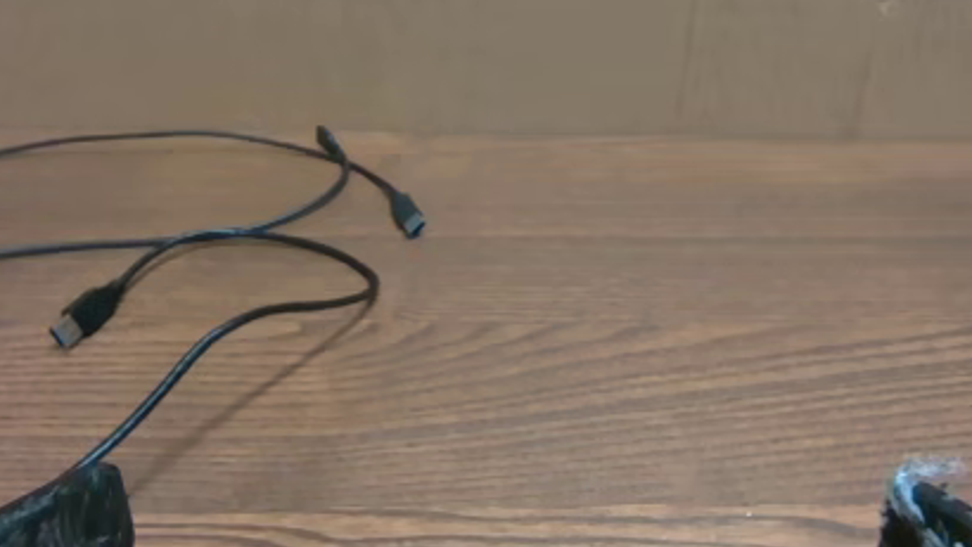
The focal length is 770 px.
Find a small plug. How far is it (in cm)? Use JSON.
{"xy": [91, 311], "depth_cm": 39.5}
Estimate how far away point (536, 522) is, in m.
0.29
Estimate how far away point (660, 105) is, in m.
0.61
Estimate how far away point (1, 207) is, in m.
0.49
